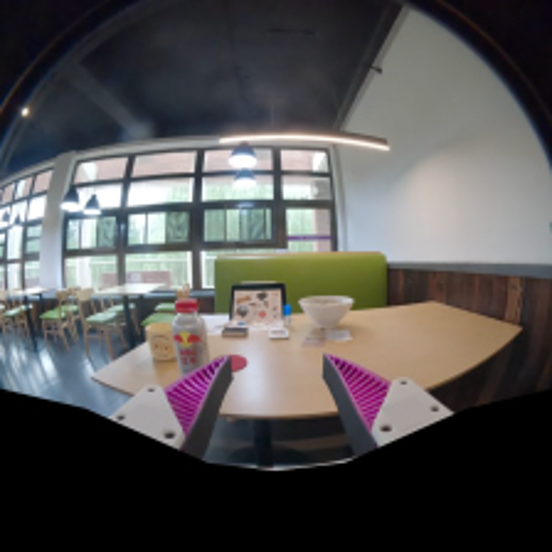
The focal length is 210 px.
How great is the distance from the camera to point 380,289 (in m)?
1.53

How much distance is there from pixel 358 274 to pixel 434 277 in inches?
24.59

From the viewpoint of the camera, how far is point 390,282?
150.6 cm

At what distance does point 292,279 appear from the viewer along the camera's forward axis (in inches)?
60.04

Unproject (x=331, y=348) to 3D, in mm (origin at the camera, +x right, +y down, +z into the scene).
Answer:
(149, 204, 558)

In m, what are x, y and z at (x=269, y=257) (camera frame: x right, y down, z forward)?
(-0.054, -0.123, 1.527)

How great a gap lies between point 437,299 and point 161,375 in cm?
128.4

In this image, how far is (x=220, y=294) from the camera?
4.989 ft

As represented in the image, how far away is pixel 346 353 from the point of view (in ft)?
1.69

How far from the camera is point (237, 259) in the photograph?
5.001 ft

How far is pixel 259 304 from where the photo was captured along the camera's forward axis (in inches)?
36.11

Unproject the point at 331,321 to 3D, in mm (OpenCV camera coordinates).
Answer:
(188, 162, 721)

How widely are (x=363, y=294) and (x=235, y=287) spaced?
101.9 cm

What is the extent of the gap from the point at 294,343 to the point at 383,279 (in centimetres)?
121.6

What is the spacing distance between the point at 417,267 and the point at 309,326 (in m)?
0.89

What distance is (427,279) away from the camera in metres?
1.05

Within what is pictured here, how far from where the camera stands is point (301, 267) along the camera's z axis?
1.53 meters
